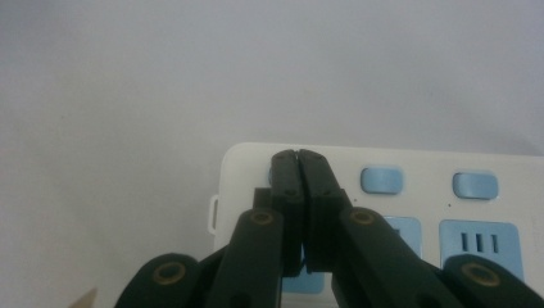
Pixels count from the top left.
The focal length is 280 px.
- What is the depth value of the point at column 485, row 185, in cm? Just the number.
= 12.4
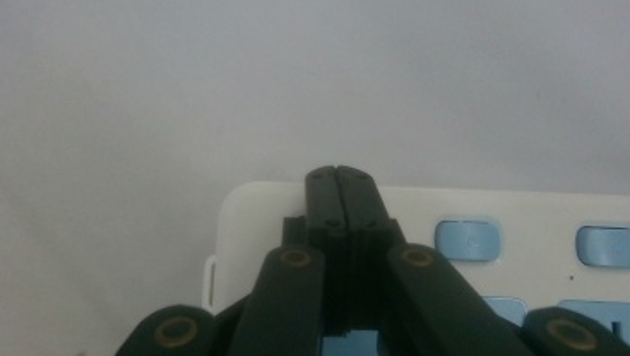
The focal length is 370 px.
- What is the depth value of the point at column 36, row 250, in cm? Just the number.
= 13.7
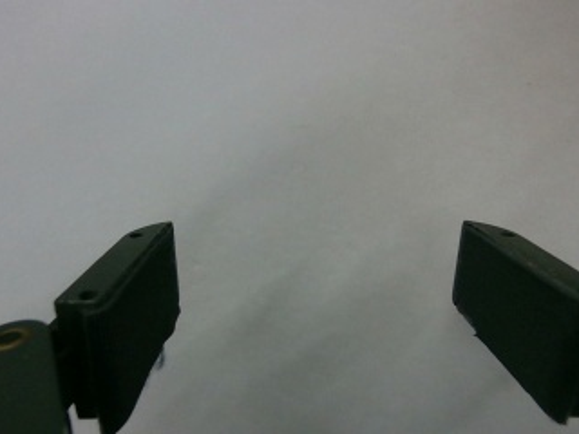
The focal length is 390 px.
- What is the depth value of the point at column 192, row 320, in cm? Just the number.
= 13.4
